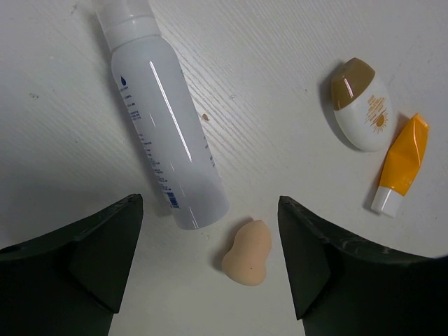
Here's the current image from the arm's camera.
Input: Reply with right or left: which side of the round beige puff at (x=245, y=262) is the orange tube at (x=407, y=152) on in the image?
Output: Right
Input: Which way do we move the white cap at (x=127, y=20) to line it up with the gripper, right or left in the photo?
Output: Right
Input: Would the fingertips overshoot the white cap at (x=127, y=20) if the gripper advanced 210 mm?
Output: Yes
Input: The white cap at (x=127, y=20) is the goal; which way does the orange tube at (x=407, y=152) move relative to the camera: farther or closer?
Output: Closer
Input: which way does the orange tube at (x=407, y=152) move in the image to get to the white cap at (x=127, y=20), up or down?
Output: Up
Input: Down or up in the picture: which way must the white cap at (x=127, y=20) go to end up at the round beige puff at (x=245, y=262)?
Output: Down
